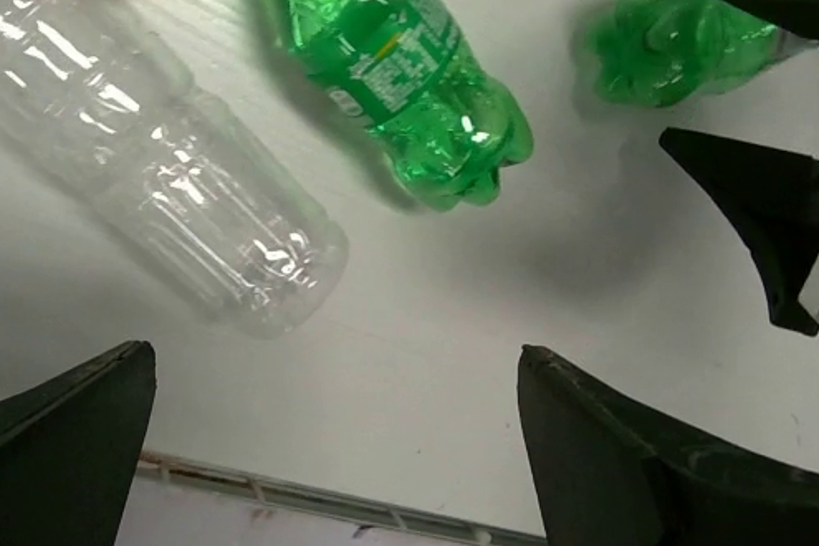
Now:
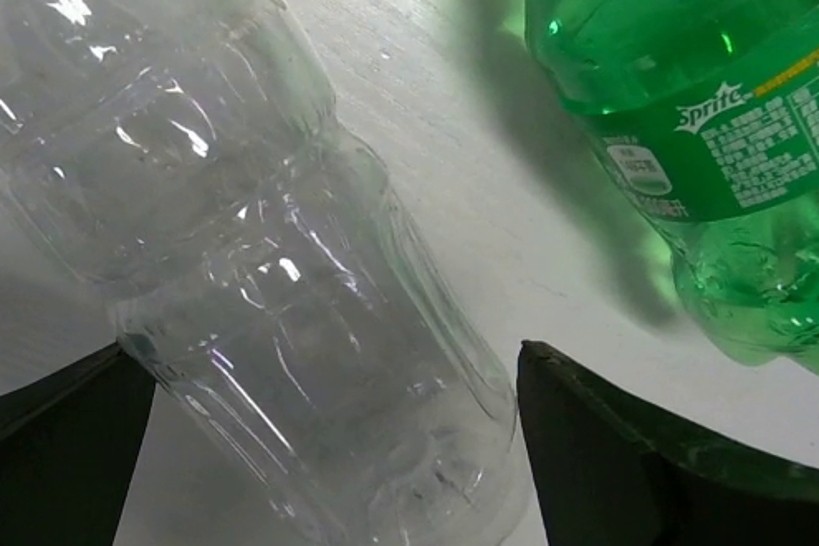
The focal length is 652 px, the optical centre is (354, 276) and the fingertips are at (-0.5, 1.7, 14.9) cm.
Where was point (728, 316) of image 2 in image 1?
[429, 186]
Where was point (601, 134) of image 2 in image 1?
[324, 88]
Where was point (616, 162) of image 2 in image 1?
[336, 102]
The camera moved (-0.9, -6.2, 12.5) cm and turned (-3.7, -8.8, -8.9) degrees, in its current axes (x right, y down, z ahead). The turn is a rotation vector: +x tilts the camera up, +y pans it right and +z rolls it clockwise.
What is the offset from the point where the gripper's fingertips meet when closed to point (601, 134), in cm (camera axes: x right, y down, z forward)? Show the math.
Same point in image 1: (324, 88)
Lens distortion: small
Without the rotation = (324, 88) rotated by (3.7, 8.8, 8.9) degrees = (458, 45)
Shift in x = 458 - 601 = -143 px
Pixels from centre = 458 - 354 = 104 px
Depth = (focal length · move right - pixels from centre · move ahead) / shift = (652 · (-0.9) - 104 · 12.5) / (-143) = (-586.8 - 1300) / (-143) = -1886.8 / (-143) = 13.2 cm
Right of the camera = (x - centre x) · depth / focal length = (601 - 354) · 13.2 / 652 = 5.0 cm
Down from the camera = (y - centre y) · depth / focal length = (134 - 276) · 13.2 / 652 = -2.9 cm
Offset = (right, down, depth) - fingertips = (5.0, -2.9, 13.2) - (-0.5, 1.7, 14.9) = (5.5, -4.6, -1.7) cm
If I closed now, would that point be between the fingertips? no
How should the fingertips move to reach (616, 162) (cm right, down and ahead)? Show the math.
Same point in image 1: (336, 102)
Lens distortion: small
Without the rotation = (336, 102) rotated by (3.7, 8.8, 8.9) degrees = (468, 61)
Shift in x = 468 - 616 = -148 px
Pixels from centre = 468 - 354 = 114 px
Depth = (focal length · move right - pixels from centre · move ahead) / shift = (652 · (-0.9) - 114 · 12.5) / (-148) = (-586.8 - 1425) / (-148) = -2011.8 / (-148) = 13.6 cm
Right of the camera = (x - centre x) · depth / focal length = (616 - 354) · 13.6 / 652 = 5.5 cm
Down from the camera = (y - centre y) · depth / focal length = (162 - 276) · 13.6 / 652 = -2.4 cm
Offset = (right, down, depth) - fingertips = (5.5, -2.4, 13.6) - (-0.5, 1.7, 14.9) = (6.0, -4.1, -1.3) cm
If I closed now, would that point be between the fingertips? no
